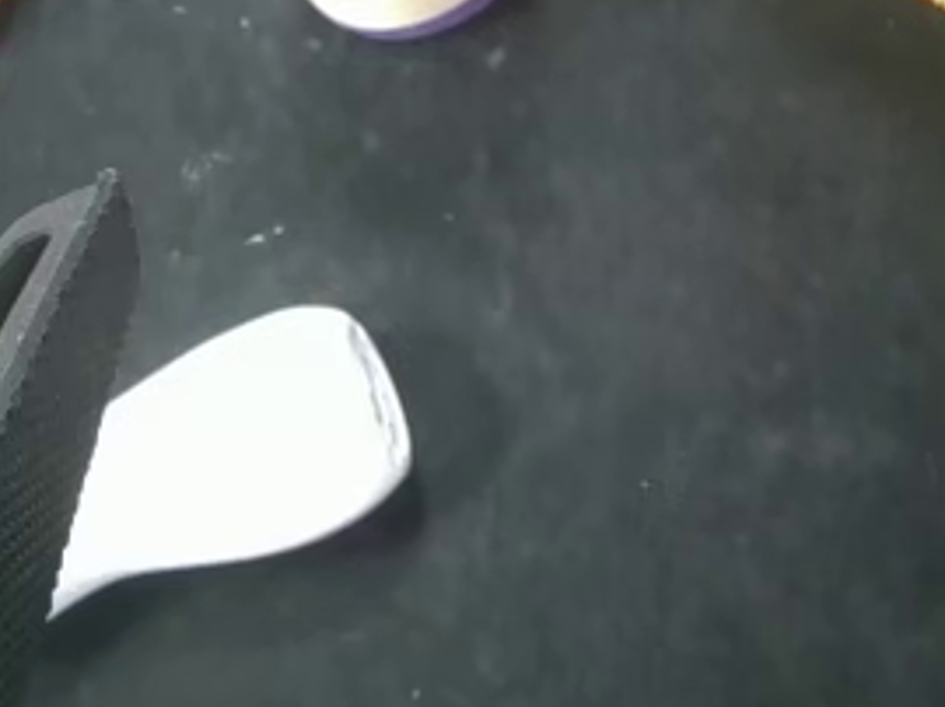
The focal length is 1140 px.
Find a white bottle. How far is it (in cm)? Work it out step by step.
Location: (239, 463)
Opposite edges: (175, 358), (243, 561)
Size in the image = √((243 − 175)² + (561 − 358)²) = 214 px
True size ≈ 4.7 cm
Distance from the camera = focal length × true size ÷ size in the image = 1140 × 4.7 ÷ 214 = 25.0 cm
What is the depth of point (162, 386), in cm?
25.1
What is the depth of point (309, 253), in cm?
28.0
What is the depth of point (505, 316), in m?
0.26
